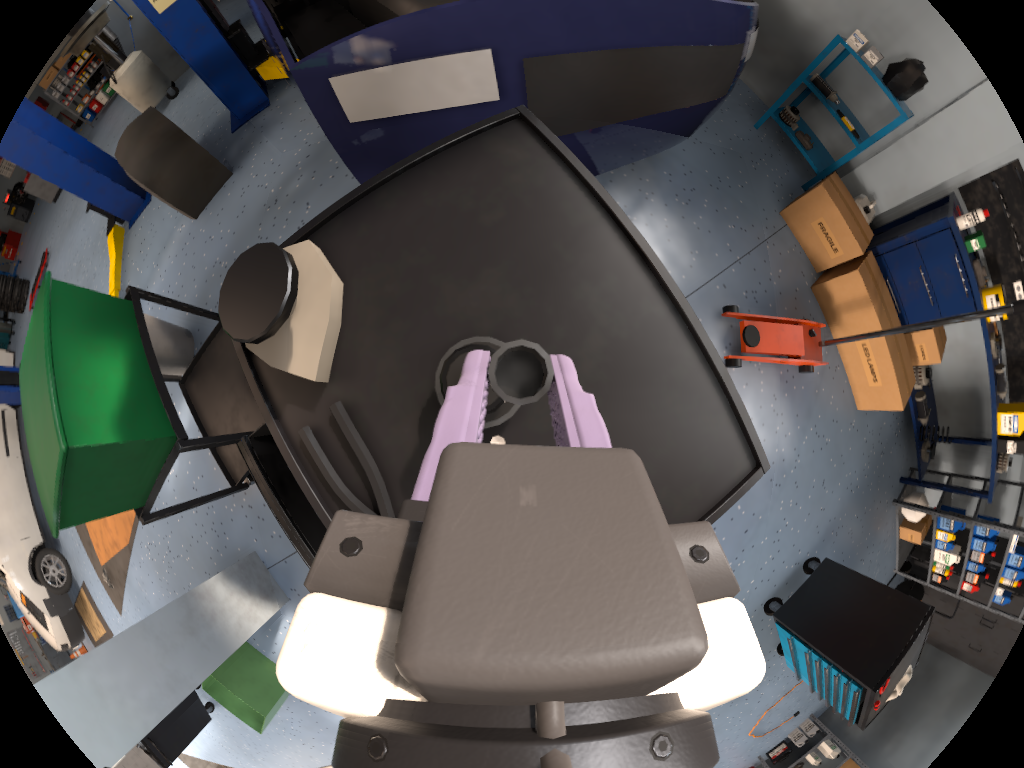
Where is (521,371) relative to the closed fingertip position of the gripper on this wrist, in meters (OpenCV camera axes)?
(0.001, 0.002, -0.012)

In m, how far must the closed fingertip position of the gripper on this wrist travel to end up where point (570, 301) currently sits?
0.16

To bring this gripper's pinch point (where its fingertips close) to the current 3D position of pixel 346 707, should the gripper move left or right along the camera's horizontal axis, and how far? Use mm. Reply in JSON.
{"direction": "left", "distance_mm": 27}

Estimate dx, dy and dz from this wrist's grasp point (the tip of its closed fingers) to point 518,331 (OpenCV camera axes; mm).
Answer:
(2, -38, 131)

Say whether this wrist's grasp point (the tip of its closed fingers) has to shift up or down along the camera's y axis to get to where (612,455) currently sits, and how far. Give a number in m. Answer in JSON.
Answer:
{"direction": "down", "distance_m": 0.019}

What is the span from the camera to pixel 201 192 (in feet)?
3.82

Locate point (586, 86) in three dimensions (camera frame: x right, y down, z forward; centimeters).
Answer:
(16.8, -67.2, 55.1)

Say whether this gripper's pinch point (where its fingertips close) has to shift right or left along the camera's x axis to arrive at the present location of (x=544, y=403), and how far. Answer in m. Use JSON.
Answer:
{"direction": "right", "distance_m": 0.025}

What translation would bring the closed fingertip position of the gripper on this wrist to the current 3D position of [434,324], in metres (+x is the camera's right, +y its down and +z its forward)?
(-0.073, -0.045, 0.129)

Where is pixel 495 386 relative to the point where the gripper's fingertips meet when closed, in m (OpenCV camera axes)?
(-0.010, 0.009, -0.026)

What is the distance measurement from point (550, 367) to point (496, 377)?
0.03 metres

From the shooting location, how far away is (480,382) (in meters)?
0.14

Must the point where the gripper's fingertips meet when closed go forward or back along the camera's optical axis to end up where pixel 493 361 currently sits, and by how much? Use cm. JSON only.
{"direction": "back", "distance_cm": 2.6}

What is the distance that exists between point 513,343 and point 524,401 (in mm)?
25

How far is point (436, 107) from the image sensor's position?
0.53 meters

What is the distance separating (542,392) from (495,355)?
0.03 m

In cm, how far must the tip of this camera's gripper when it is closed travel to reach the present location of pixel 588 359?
14.8

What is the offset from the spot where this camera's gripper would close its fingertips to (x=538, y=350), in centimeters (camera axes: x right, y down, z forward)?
(0.8, -0.6, -2.5)

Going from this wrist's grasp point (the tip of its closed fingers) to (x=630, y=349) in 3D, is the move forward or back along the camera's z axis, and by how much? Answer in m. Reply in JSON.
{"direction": "forward", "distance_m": 0.133}

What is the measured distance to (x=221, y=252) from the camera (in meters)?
1.26
